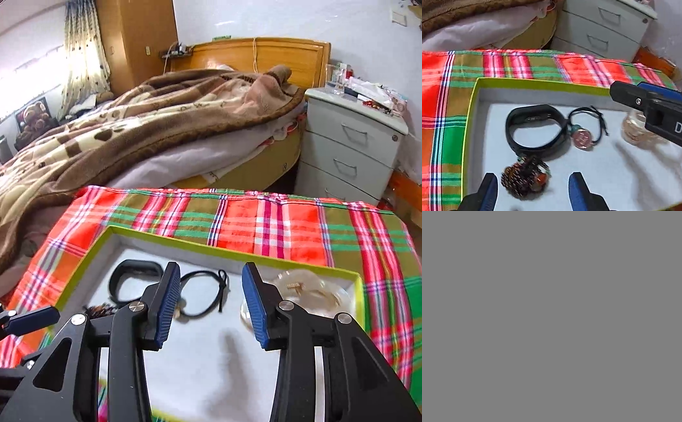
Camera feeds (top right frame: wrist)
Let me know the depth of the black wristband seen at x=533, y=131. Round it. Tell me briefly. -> Close to 20cm.
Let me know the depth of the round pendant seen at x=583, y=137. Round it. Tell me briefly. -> Close to 20cm.
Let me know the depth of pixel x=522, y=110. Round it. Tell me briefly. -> Close to 20cm.
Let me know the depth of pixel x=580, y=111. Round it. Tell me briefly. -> Close to 24cm.
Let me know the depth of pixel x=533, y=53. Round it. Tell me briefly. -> Close to 30cm.
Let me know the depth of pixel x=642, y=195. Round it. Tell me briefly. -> Close to 18cm.
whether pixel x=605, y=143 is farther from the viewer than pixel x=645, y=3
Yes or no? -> no
